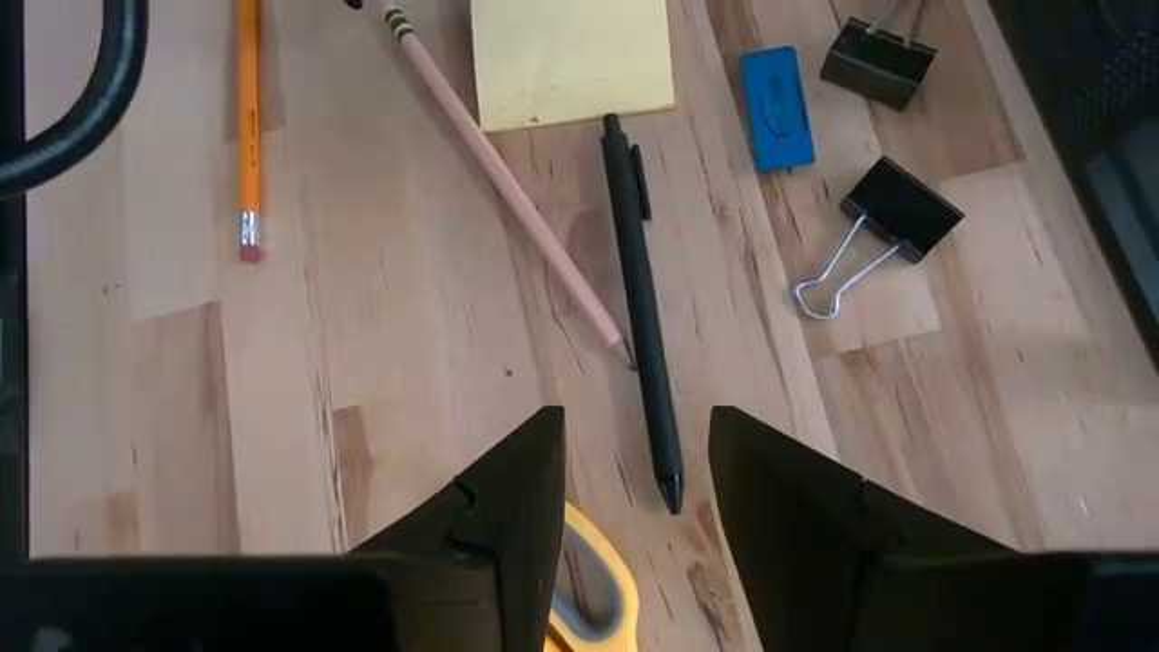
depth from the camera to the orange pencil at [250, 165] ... 25 cm
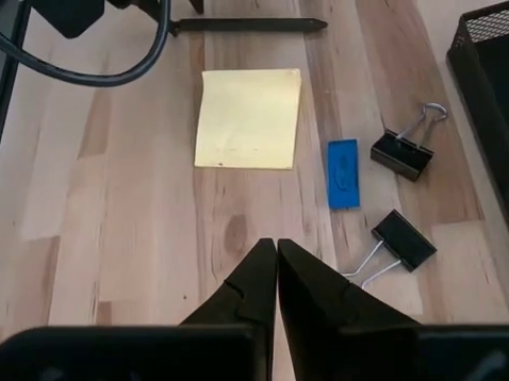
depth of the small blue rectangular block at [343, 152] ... 23 cm
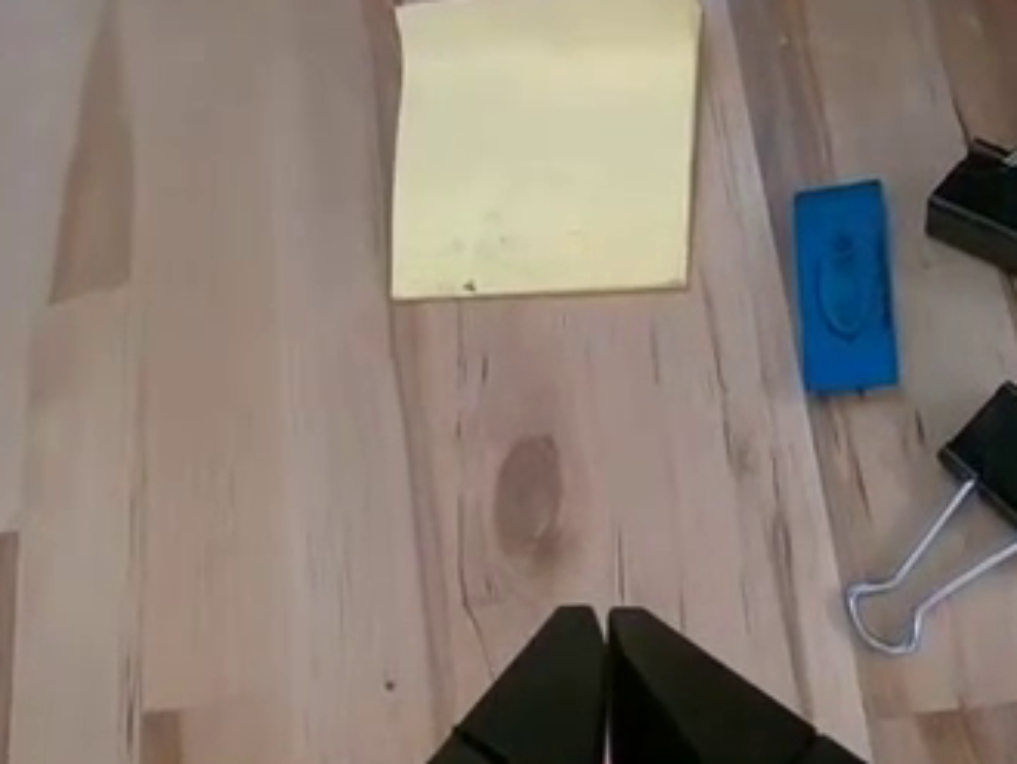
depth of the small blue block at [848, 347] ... 21 cm
